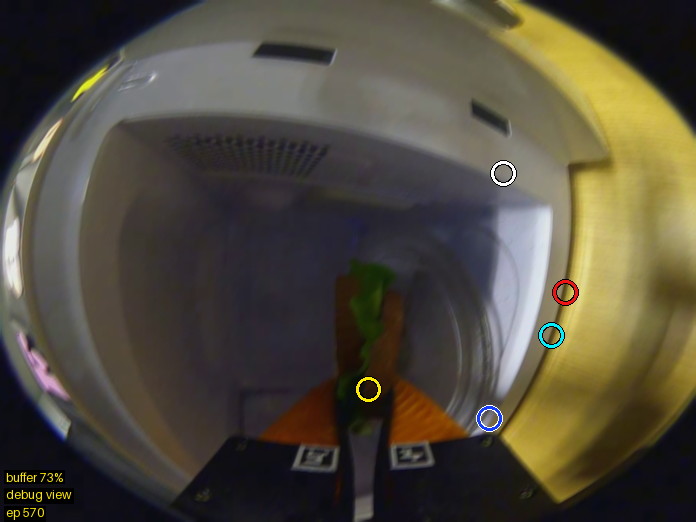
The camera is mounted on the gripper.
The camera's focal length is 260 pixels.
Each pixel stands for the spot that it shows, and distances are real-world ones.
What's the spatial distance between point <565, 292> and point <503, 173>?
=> ~108 mm
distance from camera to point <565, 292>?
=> ~114 mm
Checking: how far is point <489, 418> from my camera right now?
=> ~111 mm
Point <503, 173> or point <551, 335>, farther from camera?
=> point <551, 335>
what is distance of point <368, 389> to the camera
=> ~103 mm
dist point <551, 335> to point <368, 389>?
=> ~130 mm
